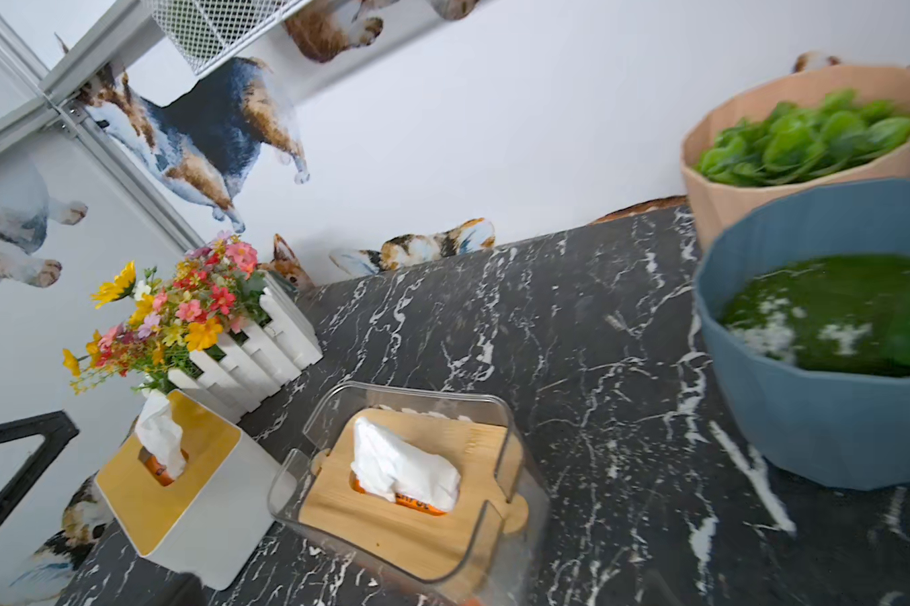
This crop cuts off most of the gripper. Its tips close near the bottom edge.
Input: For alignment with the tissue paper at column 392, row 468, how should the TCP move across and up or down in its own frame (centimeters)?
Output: left by 2.4 and down by 12.2
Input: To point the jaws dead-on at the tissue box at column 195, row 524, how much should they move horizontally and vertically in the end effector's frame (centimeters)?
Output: left by 21.7 and down by 24.7
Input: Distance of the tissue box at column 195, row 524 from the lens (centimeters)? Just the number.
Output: 42.1
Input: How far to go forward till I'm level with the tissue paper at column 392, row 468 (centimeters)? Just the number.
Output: 17.1
